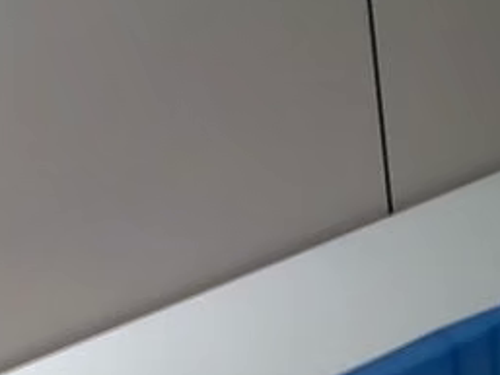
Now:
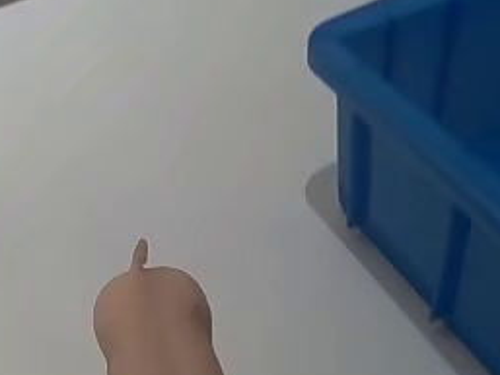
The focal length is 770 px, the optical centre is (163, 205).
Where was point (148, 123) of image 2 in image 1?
out of view
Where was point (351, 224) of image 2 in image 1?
out of view
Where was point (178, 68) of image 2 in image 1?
out of view
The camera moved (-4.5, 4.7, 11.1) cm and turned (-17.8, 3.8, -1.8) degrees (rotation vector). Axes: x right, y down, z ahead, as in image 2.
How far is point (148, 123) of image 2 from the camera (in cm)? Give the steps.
In image 1: out of view, so can't triangulate
Depth ~ 31.8 cm
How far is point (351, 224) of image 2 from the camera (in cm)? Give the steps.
In image 1: out of view, so can't triangulate
Depth ~ 25.9 cm
